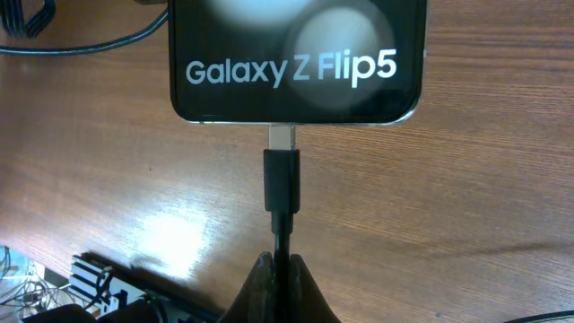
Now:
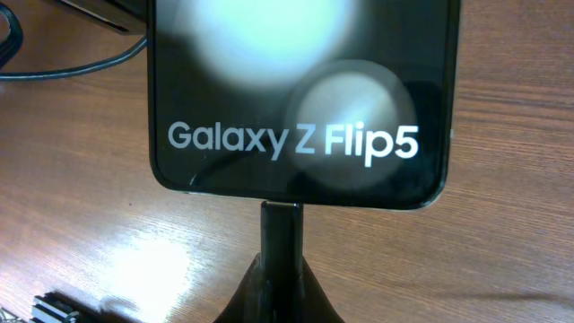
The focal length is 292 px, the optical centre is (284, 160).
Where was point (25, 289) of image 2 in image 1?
[64, 250]
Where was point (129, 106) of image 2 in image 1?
[143, 76]
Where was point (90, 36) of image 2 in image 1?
[101, 10]
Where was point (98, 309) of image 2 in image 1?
[128, 265]
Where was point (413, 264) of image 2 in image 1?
[418, 210]
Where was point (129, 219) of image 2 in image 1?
[150, 183]
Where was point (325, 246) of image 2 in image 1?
[332, 198]
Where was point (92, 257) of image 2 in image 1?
[120, 220]
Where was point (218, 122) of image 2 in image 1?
moved
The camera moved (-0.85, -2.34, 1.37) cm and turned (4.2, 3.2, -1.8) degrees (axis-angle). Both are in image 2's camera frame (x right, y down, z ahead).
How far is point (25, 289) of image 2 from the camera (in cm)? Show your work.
Same point in image 1: (64, 250)
Lens distortion: small
With the camera's turn undone = (64, 250) rotated by (-4.2, -3.2, 1.8) degrees = (28, 271)
Parallax in y = 271 - 289 = -18 px
Pixels from centre = 271 - 160 = 111 px
Depth = (focal length · move down - pixels from centre · move ahead) / parallax = (292 · (-2.34) - 111 · 1.37) / (-18) = (-683.28 - 152.07) / (-18) = -835.35 / (-18) = 46.4 cm
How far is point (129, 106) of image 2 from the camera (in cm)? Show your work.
Same point in image 1: (143, 76)
Lens distortion: small
With the camera's turn undone = (143, 76) rotated by (-4.2, -3.2, 1.8) degrees = (128, 92)
Parallax in y = 92 - 106 = -14 px
Pixels from centre = 92 - 160 = -68 px
Depth = (focal length · move down - pixels from centre · move ahead) / parallax = (292 · (-2.34) - (-68) · 1.37) / (-14) = (-683.28 - (-93.16)) / (-14) = -590.12 / (-14) = 42.2 cm
